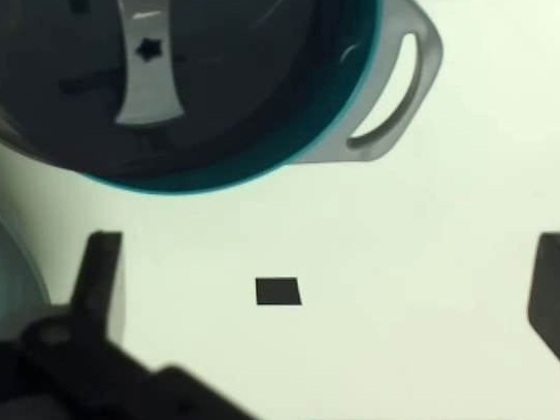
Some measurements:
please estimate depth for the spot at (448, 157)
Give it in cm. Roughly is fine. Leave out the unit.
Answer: 33
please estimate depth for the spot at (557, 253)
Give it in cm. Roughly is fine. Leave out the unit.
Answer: 16
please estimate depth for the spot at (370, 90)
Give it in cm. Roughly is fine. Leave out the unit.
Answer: 21
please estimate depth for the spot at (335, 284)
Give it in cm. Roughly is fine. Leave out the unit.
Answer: 37
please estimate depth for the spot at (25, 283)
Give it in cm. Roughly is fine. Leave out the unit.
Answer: 33
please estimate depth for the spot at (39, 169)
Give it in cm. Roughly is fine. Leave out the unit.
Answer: 32
